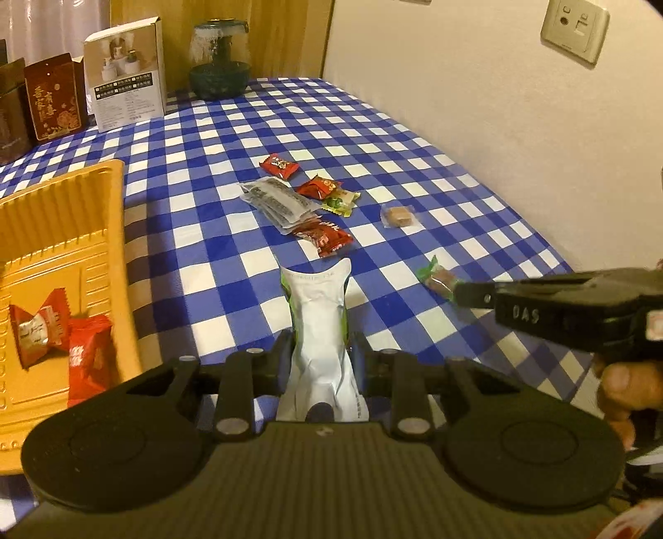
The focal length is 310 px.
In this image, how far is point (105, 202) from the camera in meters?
0.252

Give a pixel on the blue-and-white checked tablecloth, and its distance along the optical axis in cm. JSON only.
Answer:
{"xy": [207, 257], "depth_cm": 25.7}

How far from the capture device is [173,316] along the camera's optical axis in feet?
0.699

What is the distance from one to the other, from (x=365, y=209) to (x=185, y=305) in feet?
0.685

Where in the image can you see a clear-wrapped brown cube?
(400, 216)

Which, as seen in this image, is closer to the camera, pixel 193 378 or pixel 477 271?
pixel 193 378

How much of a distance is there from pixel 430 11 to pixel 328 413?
577 mm

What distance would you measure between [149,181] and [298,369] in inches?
12.35

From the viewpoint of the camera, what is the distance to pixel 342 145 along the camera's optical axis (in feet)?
1.428

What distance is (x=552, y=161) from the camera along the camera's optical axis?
1.005 ft

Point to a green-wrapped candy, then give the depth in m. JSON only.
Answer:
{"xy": [437, 280], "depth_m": 0.254}

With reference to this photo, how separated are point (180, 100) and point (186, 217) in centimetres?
39.4

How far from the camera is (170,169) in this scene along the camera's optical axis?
0.348 m

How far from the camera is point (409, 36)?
1.426 ft

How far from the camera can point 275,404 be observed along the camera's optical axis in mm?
177

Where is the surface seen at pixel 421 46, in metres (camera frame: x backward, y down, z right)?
(-0.422, -0.376, 0.171)

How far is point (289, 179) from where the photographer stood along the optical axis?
35.4 cm

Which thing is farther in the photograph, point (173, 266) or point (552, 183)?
point (552, 183)

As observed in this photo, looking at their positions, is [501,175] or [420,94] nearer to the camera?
[501,175]

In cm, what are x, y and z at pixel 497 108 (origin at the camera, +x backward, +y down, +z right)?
(-35.3, -22.2, 25.2)

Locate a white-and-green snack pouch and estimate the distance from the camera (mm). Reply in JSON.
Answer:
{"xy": [321, 332], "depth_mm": 151}
